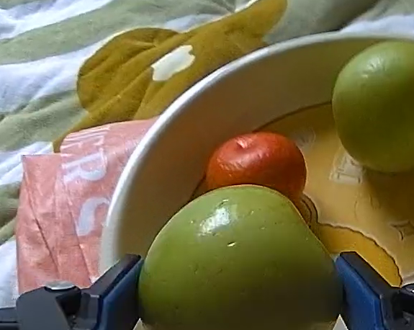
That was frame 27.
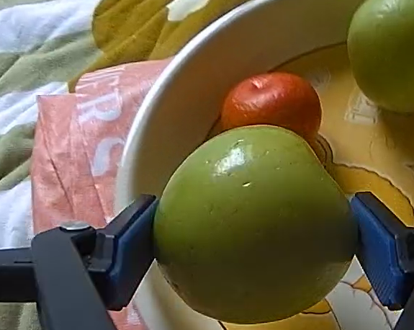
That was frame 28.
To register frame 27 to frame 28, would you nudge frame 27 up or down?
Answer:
up
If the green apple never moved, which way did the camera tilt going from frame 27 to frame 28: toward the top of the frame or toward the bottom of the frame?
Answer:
toward the bottom of the frame
